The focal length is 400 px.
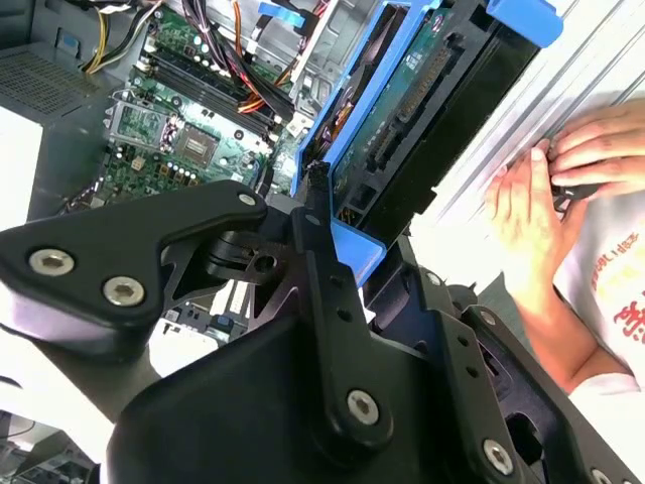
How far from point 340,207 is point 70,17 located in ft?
1.422

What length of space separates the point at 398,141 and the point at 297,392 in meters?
0.079

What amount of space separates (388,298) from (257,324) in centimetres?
4.4

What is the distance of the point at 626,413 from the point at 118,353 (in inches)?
26.91

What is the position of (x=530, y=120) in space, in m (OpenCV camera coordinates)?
(0.241, -0.138, 0.456)

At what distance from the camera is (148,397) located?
0.187 feet

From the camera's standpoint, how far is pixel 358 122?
0.491ft

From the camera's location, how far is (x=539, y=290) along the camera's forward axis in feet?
1.722

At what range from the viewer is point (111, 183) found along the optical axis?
49.2 cm

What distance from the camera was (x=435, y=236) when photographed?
0.545 meters

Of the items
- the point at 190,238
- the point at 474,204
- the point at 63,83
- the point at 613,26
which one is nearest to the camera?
the point at 190,238

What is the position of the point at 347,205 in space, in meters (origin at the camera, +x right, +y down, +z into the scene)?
(0.009, -0.012, 0.134)

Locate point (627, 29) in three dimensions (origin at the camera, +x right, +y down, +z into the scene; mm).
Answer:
(313, -214, 404)

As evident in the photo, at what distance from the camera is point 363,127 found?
0.482 feet

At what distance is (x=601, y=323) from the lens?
1.975ft

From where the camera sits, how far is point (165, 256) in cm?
8.8

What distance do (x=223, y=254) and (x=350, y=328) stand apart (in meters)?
0.042

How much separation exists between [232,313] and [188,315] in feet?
0.174

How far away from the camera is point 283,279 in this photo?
0.102 metres

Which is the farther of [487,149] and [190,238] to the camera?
[487,149]

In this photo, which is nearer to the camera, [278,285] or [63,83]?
[278,285]

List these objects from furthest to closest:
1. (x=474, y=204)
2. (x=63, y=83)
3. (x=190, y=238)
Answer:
(x=474, y=204)
(x=63, y=83)
(x=190, y=238)
